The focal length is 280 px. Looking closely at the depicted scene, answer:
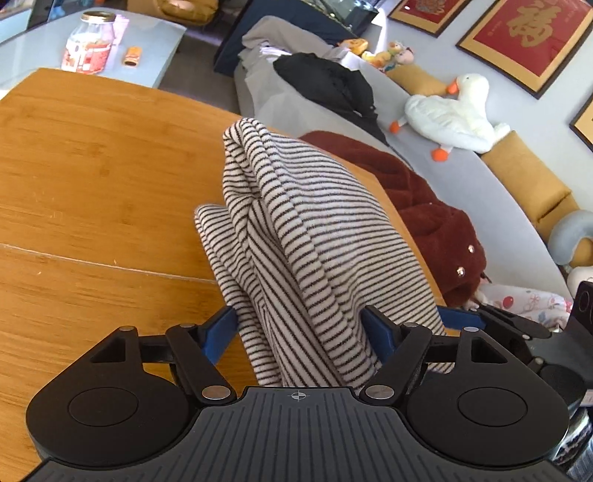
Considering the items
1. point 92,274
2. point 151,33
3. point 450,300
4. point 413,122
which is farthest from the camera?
point 413,122

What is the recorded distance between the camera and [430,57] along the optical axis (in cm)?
138.1

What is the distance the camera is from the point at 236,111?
1609 millimetres

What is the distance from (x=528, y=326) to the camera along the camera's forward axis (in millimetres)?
175

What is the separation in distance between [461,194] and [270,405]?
1168mm

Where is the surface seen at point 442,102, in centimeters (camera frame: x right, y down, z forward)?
(71.9, -70.9, 111.1)

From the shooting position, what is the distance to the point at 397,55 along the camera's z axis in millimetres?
1521

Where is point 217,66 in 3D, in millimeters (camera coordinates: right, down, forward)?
(-661, -1483, 1880)

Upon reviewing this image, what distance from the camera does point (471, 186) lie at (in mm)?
948

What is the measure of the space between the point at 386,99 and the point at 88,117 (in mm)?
1537

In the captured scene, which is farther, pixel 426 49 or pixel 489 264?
pixel 426 49

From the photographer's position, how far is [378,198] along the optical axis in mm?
442

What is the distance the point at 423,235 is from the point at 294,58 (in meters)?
1.091

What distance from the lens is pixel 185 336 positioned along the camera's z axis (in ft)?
0.277

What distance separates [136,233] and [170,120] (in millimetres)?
162

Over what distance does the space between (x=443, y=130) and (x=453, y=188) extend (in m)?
0.259

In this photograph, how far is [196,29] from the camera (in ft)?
8.668

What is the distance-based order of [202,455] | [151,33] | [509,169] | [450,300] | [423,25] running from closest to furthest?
[202,455]
[450,300]
[151,33]
[509,169]
[423,25]

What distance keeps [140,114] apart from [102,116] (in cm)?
4.5

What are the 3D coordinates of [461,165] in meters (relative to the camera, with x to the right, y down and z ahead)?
(0.691, -0.339, 0.986)

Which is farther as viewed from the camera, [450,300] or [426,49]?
[426,49]

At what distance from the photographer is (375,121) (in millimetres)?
1240
